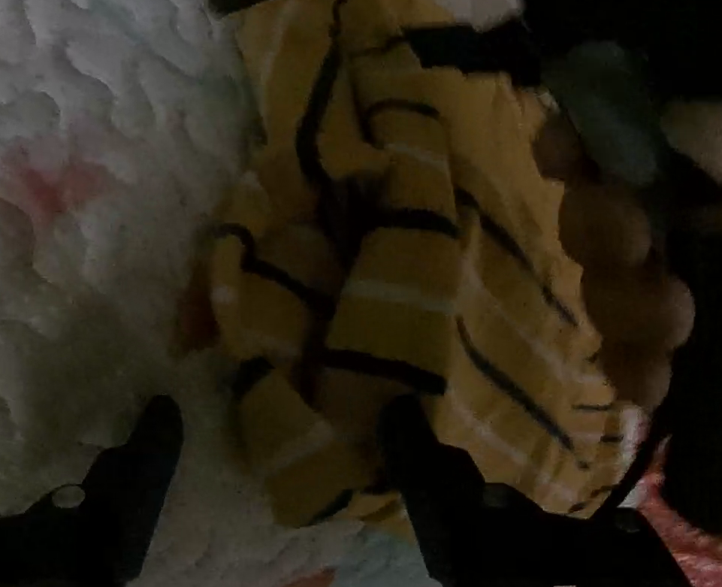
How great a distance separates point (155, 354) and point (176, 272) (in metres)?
0.025

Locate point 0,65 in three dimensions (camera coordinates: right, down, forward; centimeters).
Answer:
(-9.8, -6.6, 8.9)

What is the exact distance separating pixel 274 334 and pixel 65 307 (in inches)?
2.54

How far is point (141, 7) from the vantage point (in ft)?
0.412

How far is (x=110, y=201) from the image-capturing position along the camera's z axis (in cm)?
11.5

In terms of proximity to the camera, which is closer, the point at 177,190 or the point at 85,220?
the point at 85,220

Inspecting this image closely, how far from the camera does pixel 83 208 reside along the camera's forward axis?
0.359 feet

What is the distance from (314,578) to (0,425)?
0.134 meters

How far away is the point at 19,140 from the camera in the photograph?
0.095 meters

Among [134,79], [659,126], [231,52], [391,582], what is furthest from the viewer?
[391,582]

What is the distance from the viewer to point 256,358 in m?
0.139

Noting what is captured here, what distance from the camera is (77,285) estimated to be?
0.107 meters

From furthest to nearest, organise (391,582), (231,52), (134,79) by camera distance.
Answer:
1. (391,582)
2. (231,52)
3. (134,79)

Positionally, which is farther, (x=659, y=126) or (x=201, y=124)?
(x=201, y=124)

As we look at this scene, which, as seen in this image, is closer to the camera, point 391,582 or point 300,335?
point 300,335

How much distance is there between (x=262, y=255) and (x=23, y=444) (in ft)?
0.308

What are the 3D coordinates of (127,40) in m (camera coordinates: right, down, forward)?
(-0.073, -0.084, 0.121)

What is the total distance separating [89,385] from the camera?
0.108 meters

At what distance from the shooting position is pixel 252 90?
0.519 feet

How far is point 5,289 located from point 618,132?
6.33 inches

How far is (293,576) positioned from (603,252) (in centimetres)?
15.6

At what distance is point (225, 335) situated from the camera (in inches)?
5.25

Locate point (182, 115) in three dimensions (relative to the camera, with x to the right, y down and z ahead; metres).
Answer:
(-0.057, -0.059, 0.136)
